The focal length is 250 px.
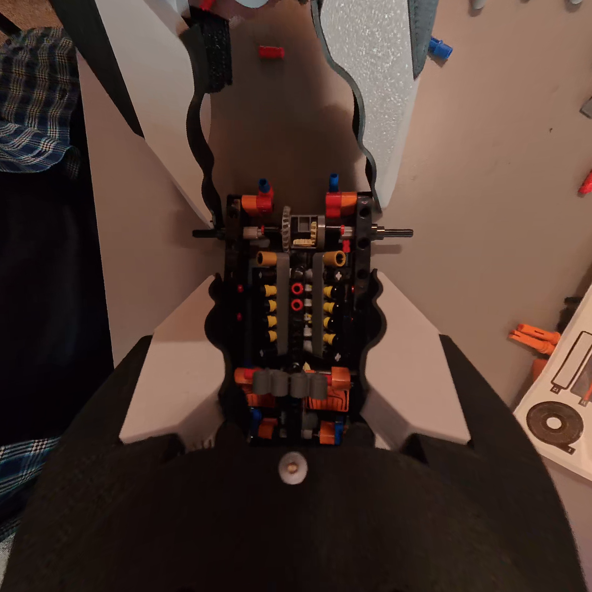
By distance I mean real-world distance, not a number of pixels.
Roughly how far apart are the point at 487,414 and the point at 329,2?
0.404 ft

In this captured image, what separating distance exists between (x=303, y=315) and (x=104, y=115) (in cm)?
19.6

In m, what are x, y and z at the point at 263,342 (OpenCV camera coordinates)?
(-0.017, 0.025, 0.134)

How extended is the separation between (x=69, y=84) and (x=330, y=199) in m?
0.344

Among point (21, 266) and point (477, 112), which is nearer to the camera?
point (477, 112)

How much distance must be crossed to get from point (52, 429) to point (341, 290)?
11.31 inches

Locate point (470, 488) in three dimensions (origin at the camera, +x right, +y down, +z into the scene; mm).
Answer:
(35, 39, 50)

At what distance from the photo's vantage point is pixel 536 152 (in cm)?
13.7

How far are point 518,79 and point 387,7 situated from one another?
0.393 ft

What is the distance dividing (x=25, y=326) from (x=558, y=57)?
383 mm

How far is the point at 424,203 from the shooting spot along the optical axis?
146mm

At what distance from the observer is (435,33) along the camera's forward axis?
0.142m

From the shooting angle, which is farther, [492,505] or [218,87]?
[218,87]

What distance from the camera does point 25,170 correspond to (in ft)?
0.647

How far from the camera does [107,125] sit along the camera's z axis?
0.560ft

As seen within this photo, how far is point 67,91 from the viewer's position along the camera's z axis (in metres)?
0.267

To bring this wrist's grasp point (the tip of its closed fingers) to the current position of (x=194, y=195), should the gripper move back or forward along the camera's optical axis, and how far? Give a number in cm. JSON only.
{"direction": "back", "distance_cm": 2.8}

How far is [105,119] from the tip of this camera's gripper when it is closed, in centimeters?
17.0

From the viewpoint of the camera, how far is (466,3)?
13.9cm

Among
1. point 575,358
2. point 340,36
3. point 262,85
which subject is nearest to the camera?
point 340,36

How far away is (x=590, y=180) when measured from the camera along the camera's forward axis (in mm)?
131

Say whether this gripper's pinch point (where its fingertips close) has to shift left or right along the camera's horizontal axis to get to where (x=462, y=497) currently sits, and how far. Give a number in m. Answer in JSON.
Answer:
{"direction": "right", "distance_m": 0.030}

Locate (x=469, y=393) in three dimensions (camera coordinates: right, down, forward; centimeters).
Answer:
(4.8, 2.7, 6.8)

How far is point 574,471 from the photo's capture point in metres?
0.132

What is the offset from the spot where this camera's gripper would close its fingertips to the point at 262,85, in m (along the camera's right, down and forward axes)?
(-0.022, -0.118, 0.004)

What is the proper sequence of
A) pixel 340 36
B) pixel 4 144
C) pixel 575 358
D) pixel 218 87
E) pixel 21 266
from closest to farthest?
pixel 340 36 → pixel 218 87 → pixel 575 358 → pixel 21 266 → pixel 4 144

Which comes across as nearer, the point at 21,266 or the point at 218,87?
the point at 218,87
